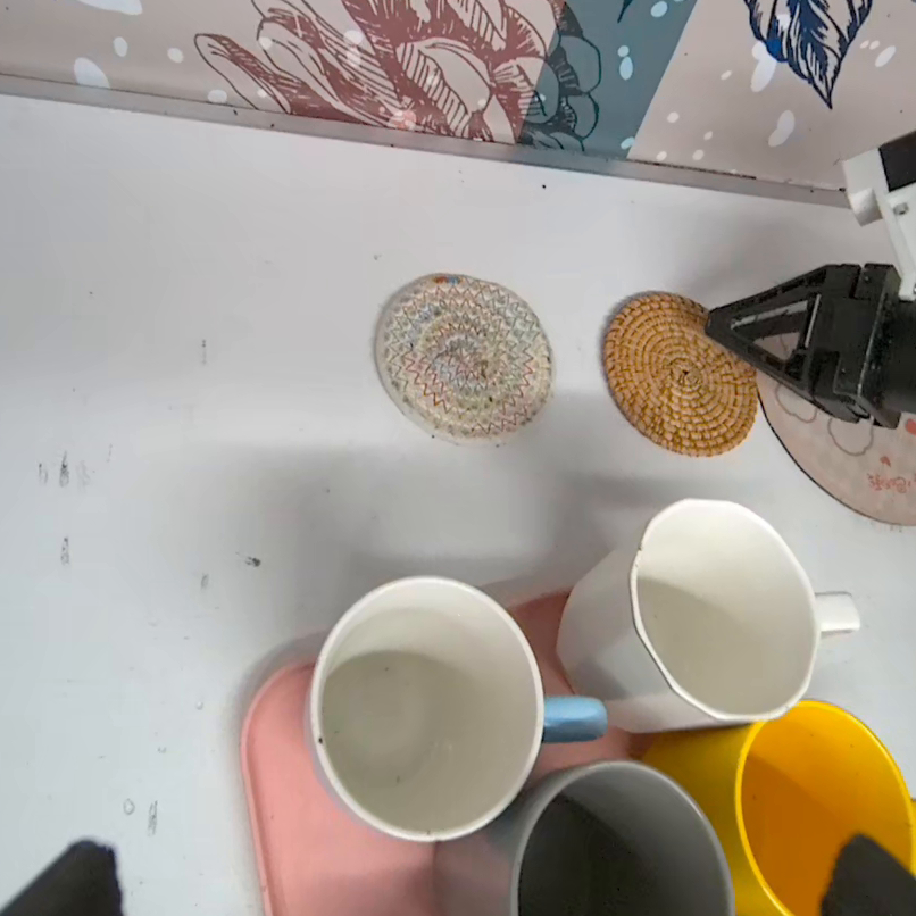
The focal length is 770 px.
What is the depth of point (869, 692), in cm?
43.8
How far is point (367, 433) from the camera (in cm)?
41.6
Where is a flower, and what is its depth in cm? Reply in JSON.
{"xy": [438, 46], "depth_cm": 48.8}
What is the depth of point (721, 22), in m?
0.500
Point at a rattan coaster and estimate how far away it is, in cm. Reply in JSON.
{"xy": [688, 397], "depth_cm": 47.9}
